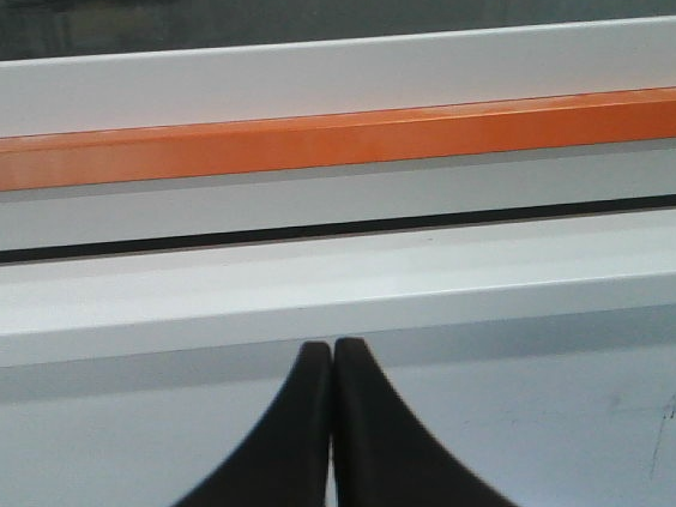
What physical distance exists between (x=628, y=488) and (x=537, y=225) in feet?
0.576

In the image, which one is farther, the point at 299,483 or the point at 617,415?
the point at 617,415

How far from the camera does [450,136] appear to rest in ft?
0.972

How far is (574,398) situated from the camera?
338 mm

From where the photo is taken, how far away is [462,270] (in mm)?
303

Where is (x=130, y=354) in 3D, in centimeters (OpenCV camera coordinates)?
(-10.0, 4.8, 28.7)

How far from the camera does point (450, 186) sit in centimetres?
32.3

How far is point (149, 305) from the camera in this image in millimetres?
286

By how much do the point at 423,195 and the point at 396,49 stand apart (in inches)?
3.11

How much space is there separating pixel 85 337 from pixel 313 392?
0.220 metres

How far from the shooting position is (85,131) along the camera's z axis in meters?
0.296

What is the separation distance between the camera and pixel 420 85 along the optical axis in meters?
0.302

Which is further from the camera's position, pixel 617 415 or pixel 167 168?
pixel 617 415

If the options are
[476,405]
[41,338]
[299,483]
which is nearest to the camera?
[299,483]

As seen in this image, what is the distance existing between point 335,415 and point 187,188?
0.235 meters

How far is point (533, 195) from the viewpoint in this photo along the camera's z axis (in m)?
0.332

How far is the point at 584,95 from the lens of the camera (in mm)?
310

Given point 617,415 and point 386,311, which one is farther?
point 617,415

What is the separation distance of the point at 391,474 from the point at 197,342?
0.744ft

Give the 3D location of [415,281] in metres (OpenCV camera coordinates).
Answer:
(0.038, 0.014, 0.296)

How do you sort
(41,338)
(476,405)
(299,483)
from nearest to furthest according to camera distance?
(299,483) < (41,338) < (476,405)

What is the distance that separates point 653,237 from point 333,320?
0.587ft

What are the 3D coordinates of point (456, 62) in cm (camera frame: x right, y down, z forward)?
(6.0, -9.6, 29.8)
